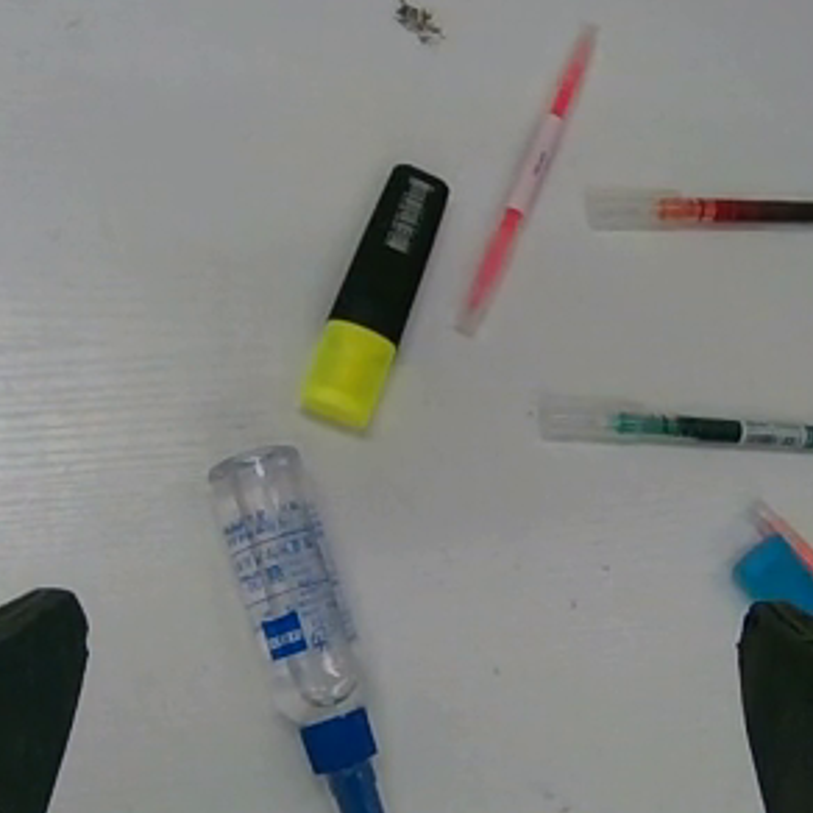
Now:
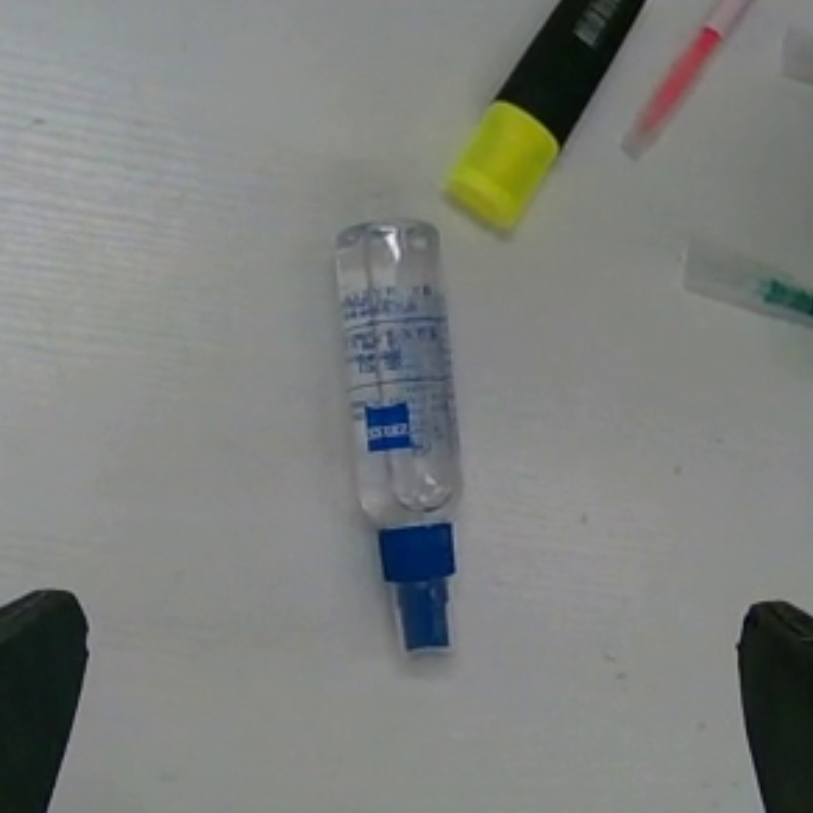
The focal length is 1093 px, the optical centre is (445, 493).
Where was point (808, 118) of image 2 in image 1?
[622, 261]
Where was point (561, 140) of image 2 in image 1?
[395, 339]
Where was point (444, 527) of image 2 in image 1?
[358, 713]
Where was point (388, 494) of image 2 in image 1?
[298, 695]
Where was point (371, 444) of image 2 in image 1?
[273, 653]
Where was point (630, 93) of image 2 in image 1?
[453, 280]
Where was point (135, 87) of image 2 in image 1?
[7, 386]
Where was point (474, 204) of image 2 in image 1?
[330, 414]
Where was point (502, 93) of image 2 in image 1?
[334, 312]
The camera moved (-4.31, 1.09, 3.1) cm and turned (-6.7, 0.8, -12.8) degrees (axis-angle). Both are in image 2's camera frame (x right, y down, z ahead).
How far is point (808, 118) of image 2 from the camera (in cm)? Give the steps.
In image 1: (622, 261)
Lens distortion: small
Corrected for the turn = (622, 261) rotated by (6.7, -0.8, 12.8) degrees = (674, 171)
Disparity in x = 674 - 808 = -134 px
Pixels from centre = 674 - 445 = 229 px
Depth = (focal length × move right - pixels from centre × move ahead) / disparity = (1093 × (-4.31) - 229 × 3.1) / (-134) = (-4710.83 - 709.9) / (-134) = -5420.73 / (-134) = 40.5 cm
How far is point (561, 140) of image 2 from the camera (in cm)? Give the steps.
In image 1: (395, 339)
Lens distortion: small
Corrected for the turn = (395, 339) rotated by (6.7, -0.8, 12.8) degrees = (429, 198)
Disparity in x = 429 - 561 = -132 px
Pixels from centre = 429 - 445 = -16 px
Depth = (focal length × move right - pixels from centre × move ahead) / disparity = (1093 × (-4.31) - (-16) × 3.1) / (-132) = (-4710.83 - (-49.6)) / (-132) = -4661.23 / (-132) = 35.3 cm
